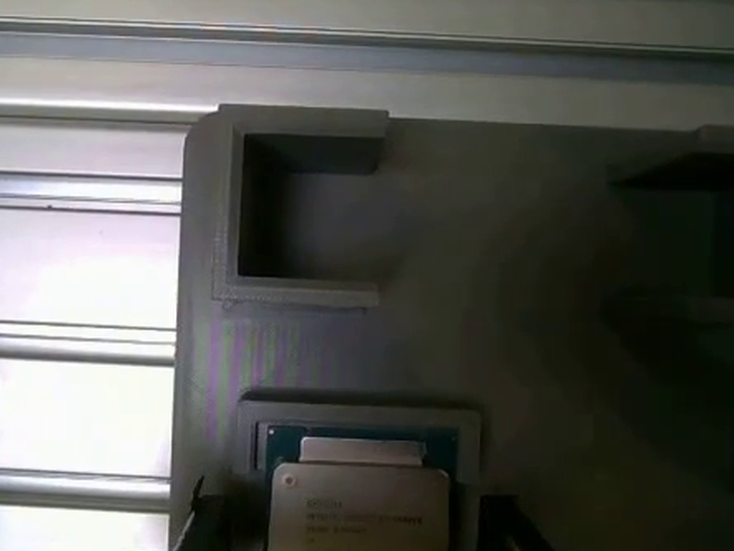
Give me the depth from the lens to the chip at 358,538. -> It's about 14.8 cm away.
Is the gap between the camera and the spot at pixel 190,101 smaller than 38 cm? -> Yep.
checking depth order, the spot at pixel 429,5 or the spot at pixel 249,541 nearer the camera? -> Going with the spot at pixel 249,541.
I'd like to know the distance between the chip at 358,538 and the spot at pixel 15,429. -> About 9.5 cm, straight-line.
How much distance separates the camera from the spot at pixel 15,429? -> Roughly 16.4 cm from the viewpoint.
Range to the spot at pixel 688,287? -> Roughly 17.2 cm.
